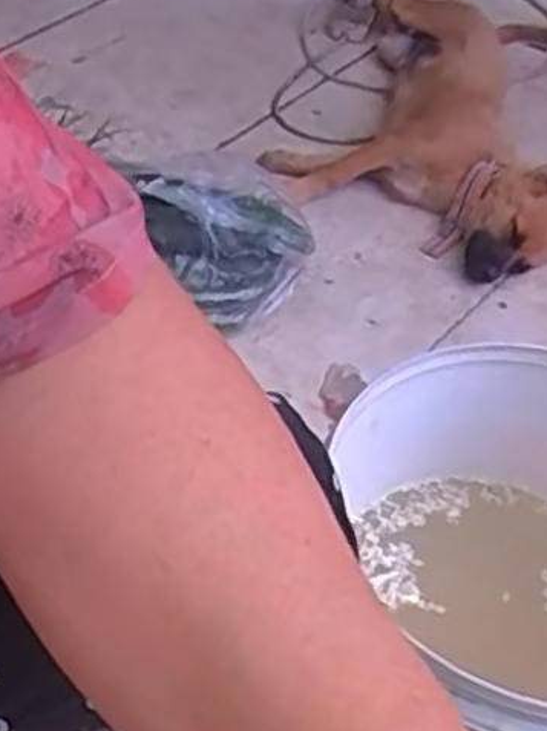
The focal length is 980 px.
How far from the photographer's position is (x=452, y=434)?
756 mm

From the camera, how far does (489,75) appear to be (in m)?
1.349

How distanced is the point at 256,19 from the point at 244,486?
4.786 ft

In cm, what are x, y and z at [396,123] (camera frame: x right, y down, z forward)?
(15.9, -31.7, 129.0)

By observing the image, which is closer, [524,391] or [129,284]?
[129,284]

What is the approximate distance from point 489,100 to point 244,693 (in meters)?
1.116

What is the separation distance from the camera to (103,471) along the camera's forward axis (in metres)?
0.254

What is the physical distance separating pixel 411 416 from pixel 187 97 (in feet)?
2.821

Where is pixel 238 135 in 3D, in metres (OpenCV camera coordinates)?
(-0.049, -0.321, 1.354)

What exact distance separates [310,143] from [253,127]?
10.6 cm

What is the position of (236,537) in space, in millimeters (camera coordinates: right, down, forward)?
(-9, 42, 244)

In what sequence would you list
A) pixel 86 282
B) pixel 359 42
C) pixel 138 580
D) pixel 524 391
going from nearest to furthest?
pixel 138 580
pixel 86 282
pixel 524 391
pixel 359 42

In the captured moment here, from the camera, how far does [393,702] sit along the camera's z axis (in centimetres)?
22.1

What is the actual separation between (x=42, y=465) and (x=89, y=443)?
0.63 inches

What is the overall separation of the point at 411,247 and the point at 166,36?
2.145ft

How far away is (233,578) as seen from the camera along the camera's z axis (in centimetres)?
23.8

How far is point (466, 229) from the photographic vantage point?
1.166m

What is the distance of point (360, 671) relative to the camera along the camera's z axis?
22.6 cm

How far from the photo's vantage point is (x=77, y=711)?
14.59 inches

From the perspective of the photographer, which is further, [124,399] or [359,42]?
[359,42]

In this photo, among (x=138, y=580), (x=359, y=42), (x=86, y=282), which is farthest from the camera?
(x=359, y=42)

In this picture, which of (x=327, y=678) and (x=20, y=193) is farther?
(x=20, y=193)

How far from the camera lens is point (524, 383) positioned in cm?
69.5
